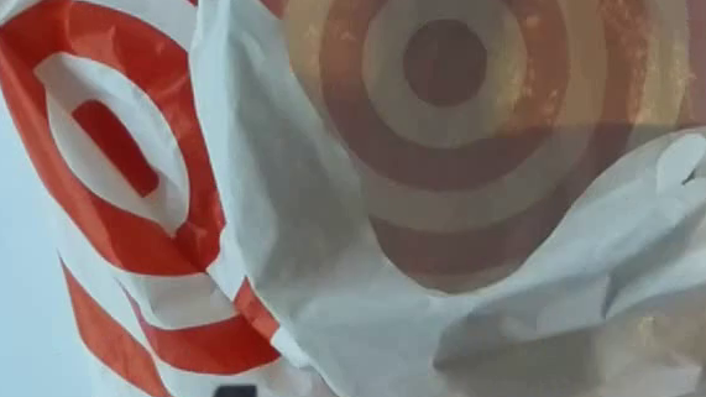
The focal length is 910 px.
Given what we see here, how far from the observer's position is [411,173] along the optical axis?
1.343 feet

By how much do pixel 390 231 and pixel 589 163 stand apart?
0.134 metres

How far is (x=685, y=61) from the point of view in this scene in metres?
0.485

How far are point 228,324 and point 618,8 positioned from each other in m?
0.265

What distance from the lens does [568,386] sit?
0.358m

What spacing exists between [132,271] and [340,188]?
0.088 metres

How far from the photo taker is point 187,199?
1.146ft

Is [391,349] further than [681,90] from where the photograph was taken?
No

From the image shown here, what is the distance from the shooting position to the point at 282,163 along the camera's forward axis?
0.304 m

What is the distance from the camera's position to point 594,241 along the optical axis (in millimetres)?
320

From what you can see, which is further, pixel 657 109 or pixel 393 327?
pixel 657 109

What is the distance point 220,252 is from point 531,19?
202mm

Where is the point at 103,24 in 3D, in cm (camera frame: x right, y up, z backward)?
(-8.9, 6.2, -32.9)

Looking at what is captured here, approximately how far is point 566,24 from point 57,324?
308 millimetres

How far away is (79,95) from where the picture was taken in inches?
13.45

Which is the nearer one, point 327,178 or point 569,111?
point 327,178

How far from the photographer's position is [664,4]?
1.582 ft

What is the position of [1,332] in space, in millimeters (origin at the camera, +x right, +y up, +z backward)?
(-190, -72, -481)

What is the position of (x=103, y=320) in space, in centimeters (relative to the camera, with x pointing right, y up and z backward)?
(-10.6, -5.2, -38.1)

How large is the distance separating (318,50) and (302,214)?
9.2 centimetres

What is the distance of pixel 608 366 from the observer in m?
0.361
